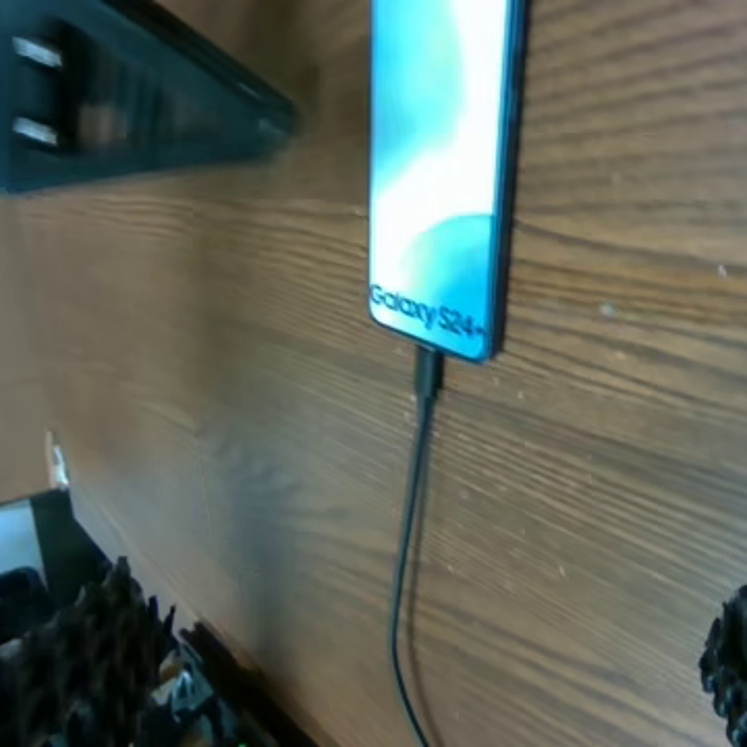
To point the jaws dead-on at the phone at pixel x=447, y=42, how much should they move horizontally and vertically in the gripper's frame (m)? left by 0.003, up by 0.078
fingertips to the phone at pixel x=447, y=42, forward component along the approach axis only (m)? Number only. 0.192
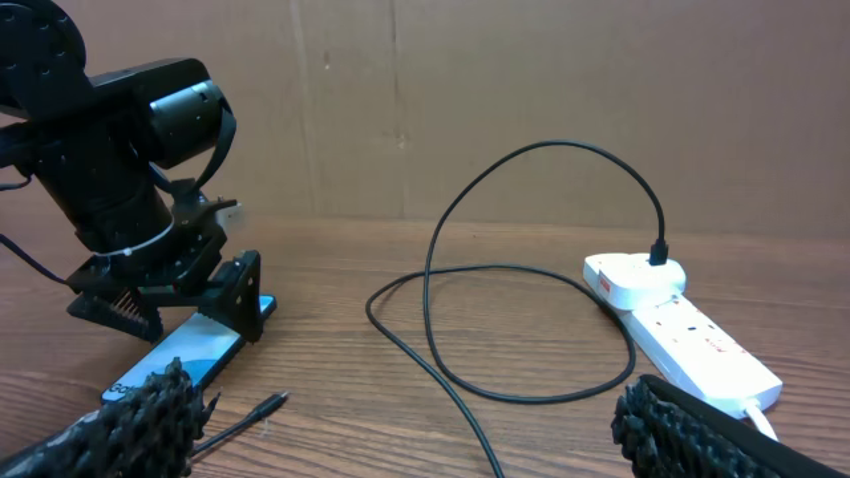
fingertips to the phone at pixel x=202, y=343, forward component along the approach axis only (m)? Number only. 0.243
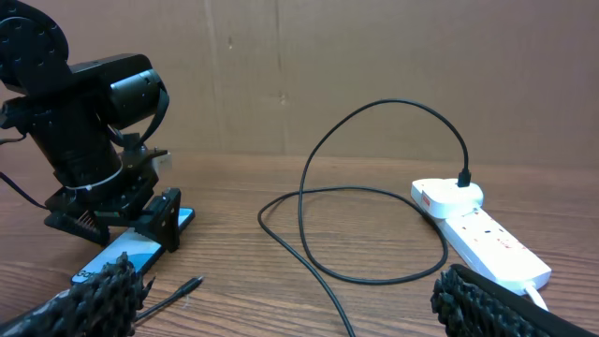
fingertips to the phone at pixel x=144, y=251, forward component along the approach axis only (m)? Number only. 0.225
